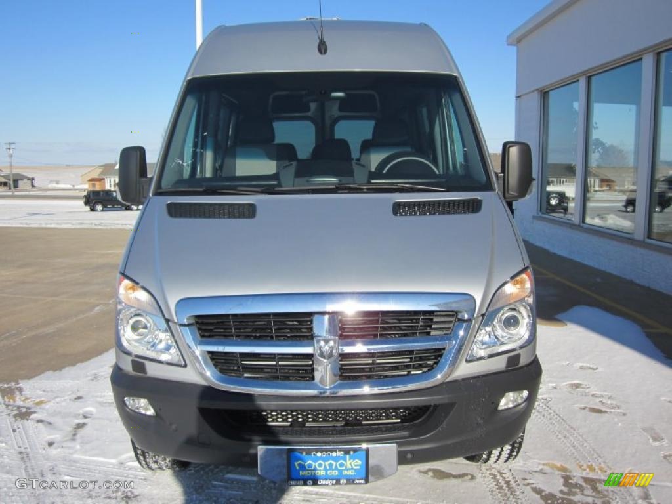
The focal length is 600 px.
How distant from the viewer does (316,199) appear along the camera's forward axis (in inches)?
128

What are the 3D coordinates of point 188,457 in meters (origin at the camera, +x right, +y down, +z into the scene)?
(-0.66, 0.92, 2.70)

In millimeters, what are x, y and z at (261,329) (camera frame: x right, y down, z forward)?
(-329, 341, 2654)

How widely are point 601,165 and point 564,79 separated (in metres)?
2.15

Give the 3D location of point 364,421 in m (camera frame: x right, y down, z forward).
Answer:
(0.13, 0.76, 2.71)

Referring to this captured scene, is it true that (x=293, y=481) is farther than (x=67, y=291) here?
No

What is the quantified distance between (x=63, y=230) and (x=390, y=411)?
18284 mm

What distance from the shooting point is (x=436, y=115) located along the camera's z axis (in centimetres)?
390

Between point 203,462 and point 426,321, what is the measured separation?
118 centimetres

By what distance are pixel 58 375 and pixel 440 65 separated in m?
3.89

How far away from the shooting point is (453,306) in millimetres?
2668

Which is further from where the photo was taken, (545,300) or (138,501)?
(545,300)

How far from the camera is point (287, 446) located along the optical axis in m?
2.59

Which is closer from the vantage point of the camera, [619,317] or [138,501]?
[138,501]

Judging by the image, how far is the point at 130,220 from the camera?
2369 cm

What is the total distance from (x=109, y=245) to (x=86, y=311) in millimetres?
7347

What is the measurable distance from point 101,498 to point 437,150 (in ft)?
9.08

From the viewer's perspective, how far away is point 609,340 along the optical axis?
575 centimetres

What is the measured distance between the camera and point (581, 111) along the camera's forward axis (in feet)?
34.5

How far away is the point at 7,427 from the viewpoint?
3.98 m

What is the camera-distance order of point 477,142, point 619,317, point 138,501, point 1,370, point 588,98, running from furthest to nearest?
point 588,98 > point 619,317 > point 1,370 > point 477,142 > point 138,501

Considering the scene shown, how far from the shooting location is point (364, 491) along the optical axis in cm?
319

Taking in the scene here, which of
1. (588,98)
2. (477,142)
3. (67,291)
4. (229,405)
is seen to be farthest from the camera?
(588,98)
